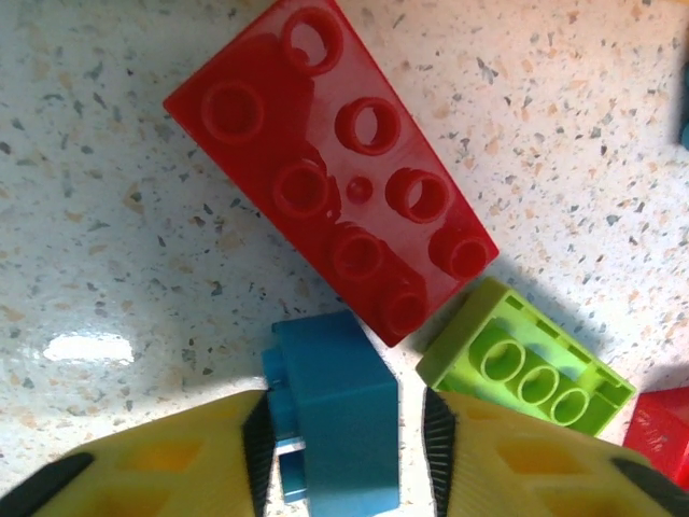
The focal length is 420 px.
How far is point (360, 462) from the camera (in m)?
0.081
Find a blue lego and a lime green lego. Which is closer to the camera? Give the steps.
Blue lego: at (334, 388), depth ≈ 7.7 cm
Lime green lego: at (501, 352), depth ≈ 11.2 cm
Compare the depths: 7.7 < 11.2
Closer: blue lego
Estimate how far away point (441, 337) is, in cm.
10.8
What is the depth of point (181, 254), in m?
0.090
